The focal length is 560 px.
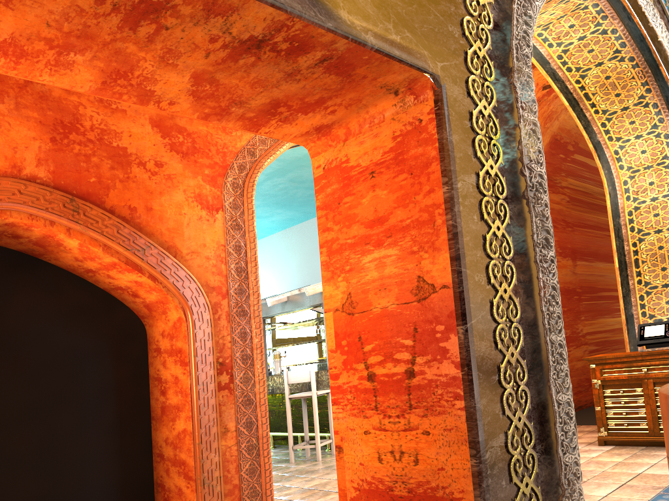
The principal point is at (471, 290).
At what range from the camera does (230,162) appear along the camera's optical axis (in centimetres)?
535

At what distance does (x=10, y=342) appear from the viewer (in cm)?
453

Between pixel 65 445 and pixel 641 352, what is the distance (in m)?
5.59

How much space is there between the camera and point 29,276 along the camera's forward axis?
15.4 feet

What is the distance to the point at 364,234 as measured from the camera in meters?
3.19

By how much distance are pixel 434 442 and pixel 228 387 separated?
297 cm

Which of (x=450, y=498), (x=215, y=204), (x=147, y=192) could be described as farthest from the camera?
(x=215, y=204)

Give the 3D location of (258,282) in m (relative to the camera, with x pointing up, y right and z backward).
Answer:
(0.08, -2.00, -5.30)

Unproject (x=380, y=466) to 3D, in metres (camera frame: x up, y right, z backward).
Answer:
(-0.98, -0.47, -3.08)

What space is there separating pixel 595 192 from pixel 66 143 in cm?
924

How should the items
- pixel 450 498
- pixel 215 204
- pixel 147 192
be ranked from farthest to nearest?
pixel 215 204, pixel 147 192, pixel 450 498

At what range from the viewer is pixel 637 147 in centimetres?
654

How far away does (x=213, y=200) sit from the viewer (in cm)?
517

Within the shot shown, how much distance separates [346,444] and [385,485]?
0.38 meters

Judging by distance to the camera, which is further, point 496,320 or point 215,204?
point 215,204

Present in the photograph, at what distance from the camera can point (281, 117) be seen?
121 inches

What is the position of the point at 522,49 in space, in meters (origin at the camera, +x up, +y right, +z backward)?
(1.44, 0.29, -3.31)

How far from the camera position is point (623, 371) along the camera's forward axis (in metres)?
6.33

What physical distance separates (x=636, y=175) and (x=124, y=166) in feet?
17.4

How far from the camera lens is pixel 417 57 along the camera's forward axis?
272 centimetres

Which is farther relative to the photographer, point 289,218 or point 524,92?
point 289,218

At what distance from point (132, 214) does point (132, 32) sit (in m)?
2.87

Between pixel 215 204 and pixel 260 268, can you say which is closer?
pixel 215 204
